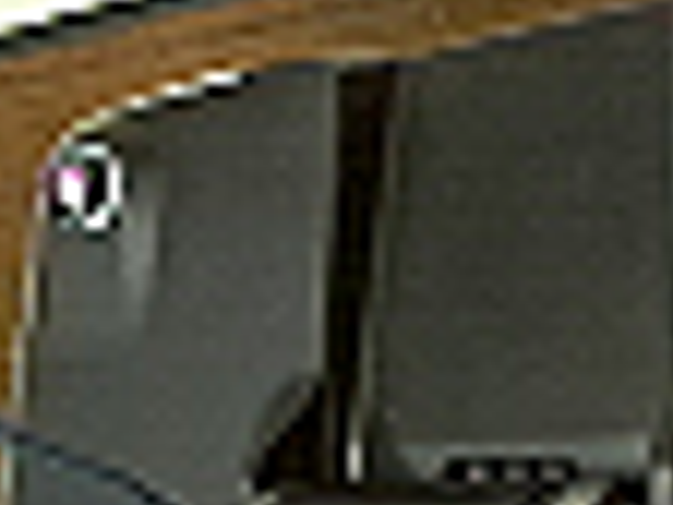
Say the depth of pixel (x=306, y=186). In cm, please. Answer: 59.2
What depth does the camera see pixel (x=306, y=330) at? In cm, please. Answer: 56.6
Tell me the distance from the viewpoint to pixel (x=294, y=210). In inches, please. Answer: 23.3
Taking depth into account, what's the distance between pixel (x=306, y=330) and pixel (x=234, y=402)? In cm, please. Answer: 5.6
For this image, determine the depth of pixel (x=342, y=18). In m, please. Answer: 0.928
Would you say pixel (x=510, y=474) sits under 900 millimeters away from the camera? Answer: Yes.
